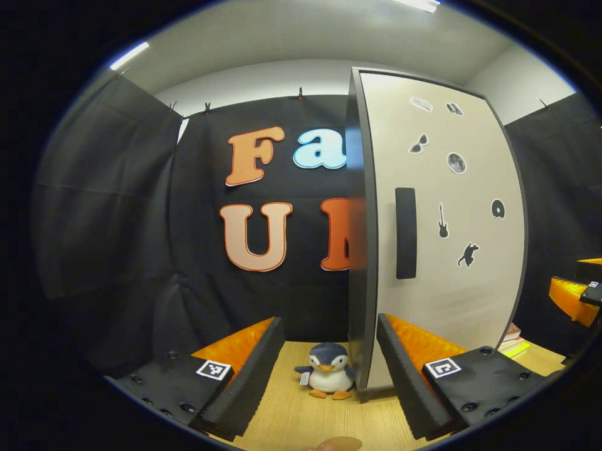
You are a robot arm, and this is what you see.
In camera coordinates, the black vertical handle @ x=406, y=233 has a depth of 243 mm.
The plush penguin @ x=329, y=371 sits 363 mm from the camera.
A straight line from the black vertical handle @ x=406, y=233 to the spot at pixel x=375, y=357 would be 262 mm long.
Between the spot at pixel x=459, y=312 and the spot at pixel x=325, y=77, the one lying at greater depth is the spot at pixel x=325, y=77.
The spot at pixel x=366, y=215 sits 294 mm from the camera.
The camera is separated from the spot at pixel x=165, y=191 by 800 mm.
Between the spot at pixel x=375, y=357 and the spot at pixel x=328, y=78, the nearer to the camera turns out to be the spot at pixel x=375, y=357.
